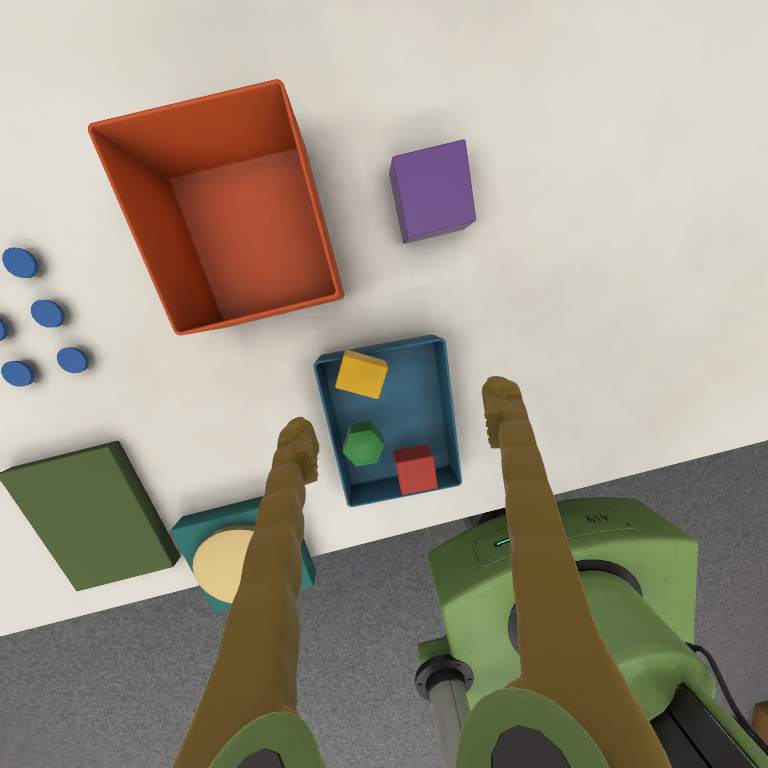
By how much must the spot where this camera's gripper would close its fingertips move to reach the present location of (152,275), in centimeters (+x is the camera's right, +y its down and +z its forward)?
(-18.9, -10.4, 5.9)

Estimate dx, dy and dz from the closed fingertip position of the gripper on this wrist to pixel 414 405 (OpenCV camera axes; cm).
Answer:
(3.0, 0.8, 19.6)

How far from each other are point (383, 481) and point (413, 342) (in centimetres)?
19.0

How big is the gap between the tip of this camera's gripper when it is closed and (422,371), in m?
0.193

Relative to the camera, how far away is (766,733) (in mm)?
1823

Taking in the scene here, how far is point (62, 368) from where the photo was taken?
317mm

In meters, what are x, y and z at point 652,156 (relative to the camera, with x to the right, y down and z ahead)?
(0.289, -0.245, 0.318)

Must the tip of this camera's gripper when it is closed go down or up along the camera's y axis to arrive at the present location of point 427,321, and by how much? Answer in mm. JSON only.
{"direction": "up", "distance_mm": 92}

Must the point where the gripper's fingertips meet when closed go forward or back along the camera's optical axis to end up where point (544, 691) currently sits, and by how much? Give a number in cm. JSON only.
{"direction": "back", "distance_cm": 13.0}

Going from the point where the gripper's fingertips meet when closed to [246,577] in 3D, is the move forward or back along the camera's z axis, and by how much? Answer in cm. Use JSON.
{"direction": "back", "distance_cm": 9.7}

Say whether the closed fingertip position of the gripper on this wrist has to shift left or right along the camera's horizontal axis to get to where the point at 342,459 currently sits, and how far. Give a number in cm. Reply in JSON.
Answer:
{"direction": "left", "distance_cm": 5.8}

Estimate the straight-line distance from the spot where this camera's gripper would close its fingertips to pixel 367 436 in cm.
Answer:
13.3

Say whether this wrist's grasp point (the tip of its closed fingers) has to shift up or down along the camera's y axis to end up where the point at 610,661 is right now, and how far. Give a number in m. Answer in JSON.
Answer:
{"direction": "down", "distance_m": 0.022}

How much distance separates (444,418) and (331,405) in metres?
0.142

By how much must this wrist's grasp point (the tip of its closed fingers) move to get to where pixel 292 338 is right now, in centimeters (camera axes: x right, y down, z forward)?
(-11.3, -7.1, 16.7)

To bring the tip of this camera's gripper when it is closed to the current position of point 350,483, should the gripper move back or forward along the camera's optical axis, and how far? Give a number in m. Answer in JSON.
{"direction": "forward", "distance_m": 0.215}

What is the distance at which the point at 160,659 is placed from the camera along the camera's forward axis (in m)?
1.398

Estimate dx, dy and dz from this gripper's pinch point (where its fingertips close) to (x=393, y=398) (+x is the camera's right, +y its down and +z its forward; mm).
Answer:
(4, -1, 192)

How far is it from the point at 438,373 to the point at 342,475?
0.540 ft

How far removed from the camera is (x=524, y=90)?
0.294m
